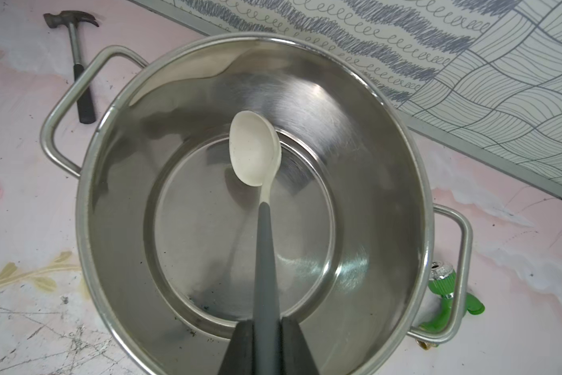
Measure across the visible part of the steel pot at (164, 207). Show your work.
Actual size ~ 26.1 cm
Edges: (89, 289), (405, 128)
Size in the image = sqrt((405 - 89)**2 + (289 - 128)**2) = 355 px
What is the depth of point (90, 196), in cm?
18.0
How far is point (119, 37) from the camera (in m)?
0.402
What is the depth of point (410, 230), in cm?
23.0
